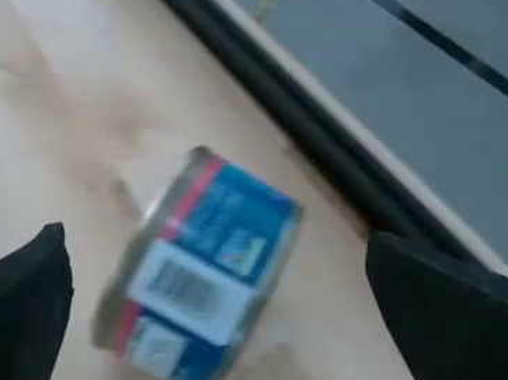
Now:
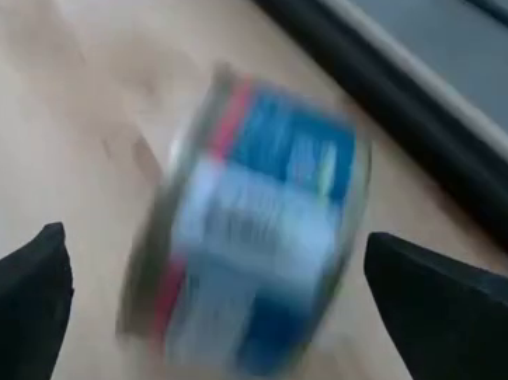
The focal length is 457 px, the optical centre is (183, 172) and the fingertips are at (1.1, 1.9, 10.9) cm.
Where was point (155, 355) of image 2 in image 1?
[118, 366]
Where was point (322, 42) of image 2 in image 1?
[274, 102]
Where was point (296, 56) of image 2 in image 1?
[254, 112]
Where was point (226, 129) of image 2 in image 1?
[192, 197]
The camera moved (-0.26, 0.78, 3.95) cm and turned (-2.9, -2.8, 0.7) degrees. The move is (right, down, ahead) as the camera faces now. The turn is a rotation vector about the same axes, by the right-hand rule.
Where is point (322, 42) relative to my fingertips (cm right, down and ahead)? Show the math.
Match in image 1: (274, 102)
Lens distortion: small
With the camera's turn undone = (274, 102) rotated by (2.9, 2.8, -0.7) degrees = (297, 76)
Disparity in y = 76 - 42 = 34 px
Pixels from centre = 76 - 172 = -96 px
Depth = (focal length * move down - pixels from centre * move ahead) / disparity = (457 * 0.78 - (-96) * 3.95) / 34 = (356.46 - (-379.2)) / 34 = 735.66 / 34 = 21.6 cm
Right of the camera = (x - centre x) * depth / focal length = (322 - 183) * 21.6 / 457 = 6.6 cm
Down from the camera = (y - centre y) * depth / focal length = (42 - 172) * 21.6 / 457 = -6.1 cm
From the fingertips = (right, down, depth) - fingertips = (6.6, -6.1, 21.6) - (1.1, 1.9, 10.9) = (5.5, -8.0, 10.7) cm
Would closing now pinch that exact spot? no
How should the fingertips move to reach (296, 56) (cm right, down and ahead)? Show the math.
Match in image 1: (254, 112)
Lens distortion: small
With the camera's turn undone = (254, 112) rotated by (2.9, 2.8, -0.7) degrees = (277, 87)
Disparity in y = 87 - 56 = 31 px
Pixels from centre = 87 - 172 = -85 px
Depth = (focal length * move down - pixels from centre * move ahead) / disparity = (457 * 0.78 - (-85) * 3.95) / 31 = (356.46 - (-335.75)) / 31 = 692.21 / 31 = 22.3 cm
Right of the camera = (x - centre x) * depth / focal length = (296 - 183) * 22.3 / 457 = 5.5 cm
Down from the camera = (y - centre y) * depth / focal length = (56 - 172) * 22.3 / 457 = -5.7 cm
From the fingertips = (right, down, depth) - fingertips = (5.5, -5.7, 22.3) - (1.1, 1.9, 10.9) = (4.4, -7.6, 11.4) cm
Would closing now pinch that exact spot? no
